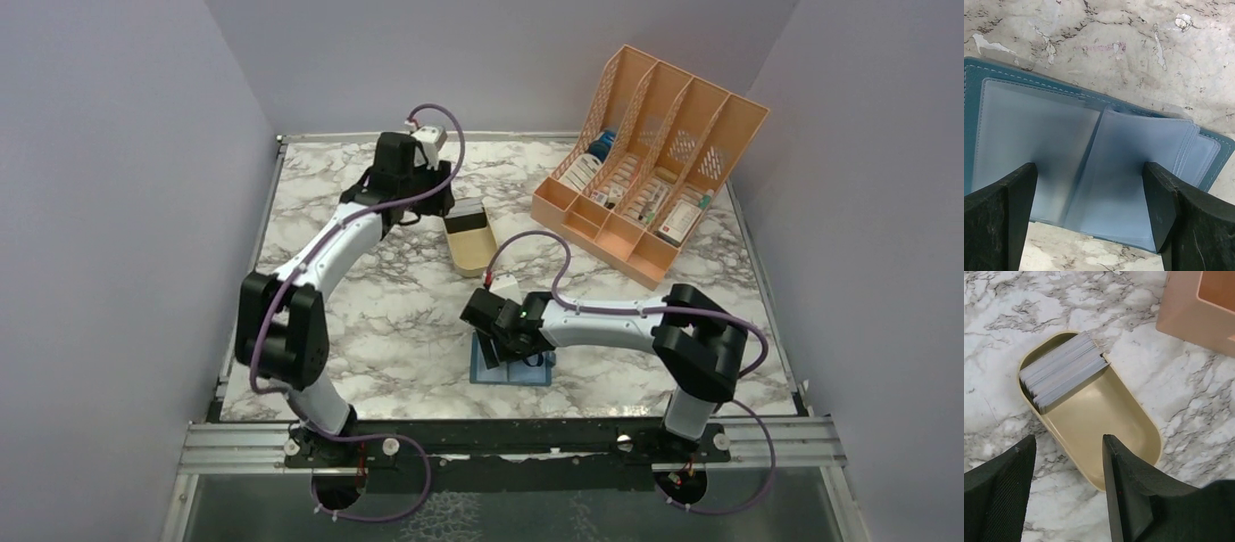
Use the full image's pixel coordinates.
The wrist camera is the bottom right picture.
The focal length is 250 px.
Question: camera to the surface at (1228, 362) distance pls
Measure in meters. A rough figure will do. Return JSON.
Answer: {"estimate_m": 0.38}

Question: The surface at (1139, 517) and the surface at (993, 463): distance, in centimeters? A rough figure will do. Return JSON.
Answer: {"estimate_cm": 6}

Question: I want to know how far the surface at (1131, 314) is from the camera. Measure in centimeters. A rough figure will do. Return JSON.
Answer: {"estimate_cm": 34}

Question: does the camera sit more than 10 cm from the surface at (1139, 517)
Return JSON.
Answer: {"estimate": false}

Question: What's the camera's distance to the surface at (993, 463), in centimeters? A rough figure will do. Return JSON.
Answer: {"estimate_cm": 9}

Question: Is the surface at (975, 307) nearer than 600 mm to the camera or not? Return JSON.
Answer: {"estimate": true}

